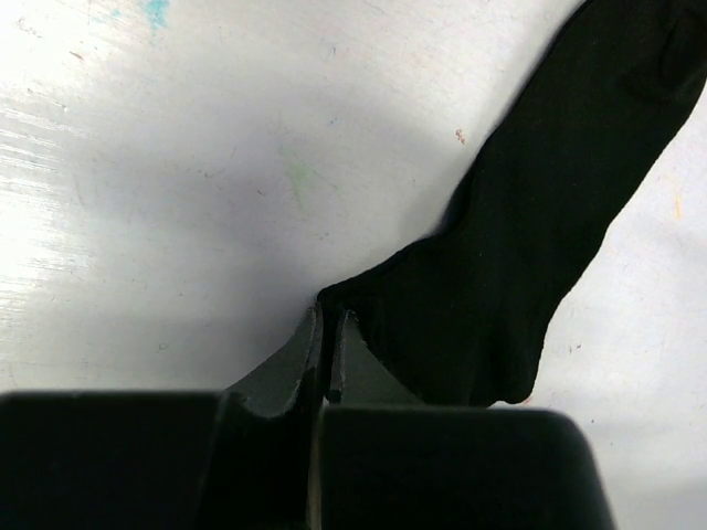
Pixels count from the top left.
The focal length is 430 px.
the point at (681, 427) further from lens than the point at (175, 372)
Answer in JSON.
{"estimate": true}
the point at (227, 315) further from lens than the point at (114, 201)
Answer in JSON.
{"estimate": true}
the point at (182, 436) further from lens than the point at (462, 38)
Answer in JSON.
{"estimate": false}
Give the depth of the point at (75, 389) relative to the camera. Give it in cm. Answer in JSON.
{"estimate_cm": 12.6}
